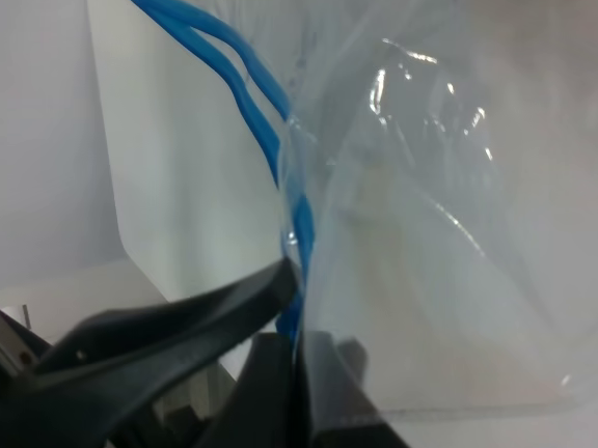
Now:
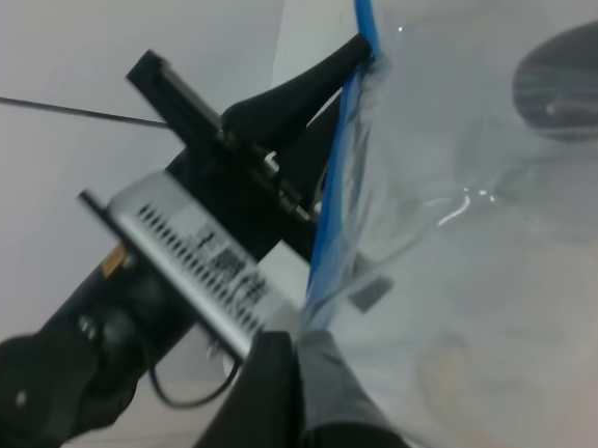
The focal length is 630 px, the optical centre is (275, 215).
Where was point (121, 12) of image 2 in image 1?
out of view
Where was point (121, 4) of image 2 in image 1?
out of view
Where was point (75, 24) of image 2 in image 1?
out of view
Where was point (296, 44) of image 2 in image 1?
out of view
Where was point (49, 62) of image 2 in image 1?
out of view
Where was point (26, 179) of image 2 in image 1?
out of view
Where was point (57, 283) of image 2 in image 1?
out of view
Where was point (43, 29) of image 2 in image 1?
out of view
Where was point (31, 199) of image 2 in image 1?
out of view
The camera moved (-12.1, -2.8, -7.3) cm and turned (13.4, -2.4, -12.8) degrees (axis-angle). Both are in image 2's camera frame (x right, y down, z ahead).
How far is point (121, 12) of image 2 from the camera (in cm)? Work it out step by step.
Same point in image 1: out of view, so can't triangulate
Depth ≈ 77.0 cm
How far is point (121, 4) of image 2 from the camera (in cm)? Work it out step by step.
Same point in image 1: out of view, so can't triangulate
Depth ≈ 76.7 cm
